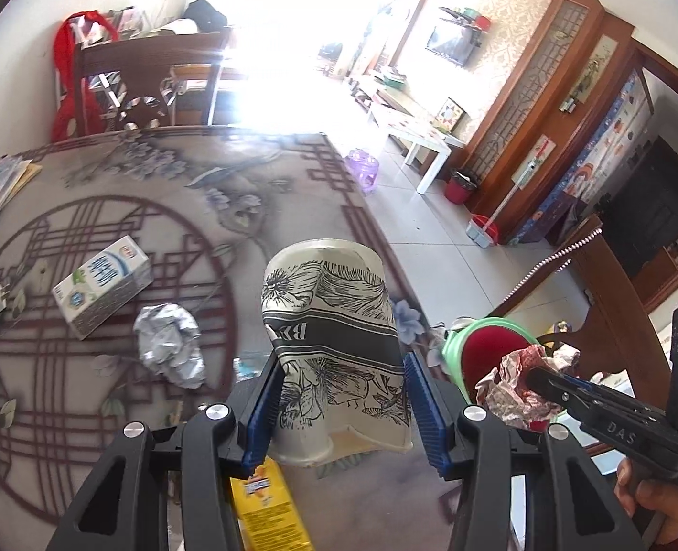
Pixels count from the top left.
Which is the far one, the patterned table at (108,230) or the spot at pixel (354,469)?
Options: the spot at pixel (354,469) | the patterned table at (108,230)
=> the patterned table at (108,230)
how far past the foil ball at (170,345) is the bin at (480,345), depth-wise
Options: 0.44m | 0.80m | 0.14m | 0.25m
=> 0.25m
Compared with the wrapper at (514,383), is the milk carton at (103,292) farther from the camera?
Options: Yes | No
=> Yes
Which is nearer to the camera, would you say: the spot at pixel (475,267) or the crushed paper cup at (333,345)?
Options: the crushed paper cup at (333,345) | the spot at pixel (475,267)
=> the crushed paper cup at (333,345)
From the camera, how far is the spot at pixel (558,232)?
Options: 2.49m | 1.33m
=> 2.49m
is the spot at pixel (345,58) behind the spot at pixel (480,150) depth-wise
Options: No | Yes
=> Yes
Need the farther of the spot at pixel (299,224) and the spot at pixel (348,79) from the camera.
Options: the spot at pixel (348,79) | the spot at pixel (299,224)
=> the spot at pixel (348,79)
